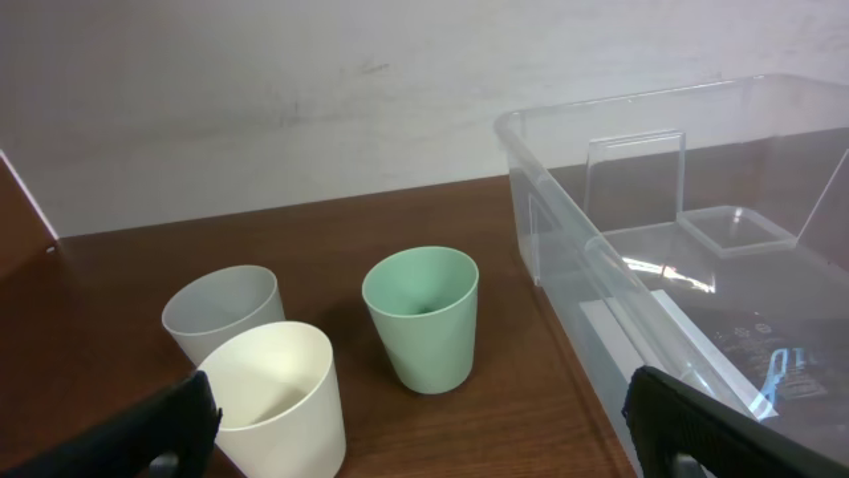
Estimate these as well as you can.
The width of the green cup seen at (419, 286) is 6.5 centimeters.
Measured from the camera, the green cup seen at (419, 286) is 32.6 centimeters away.
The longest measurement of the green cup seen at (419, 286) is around 10.1 centimeters.
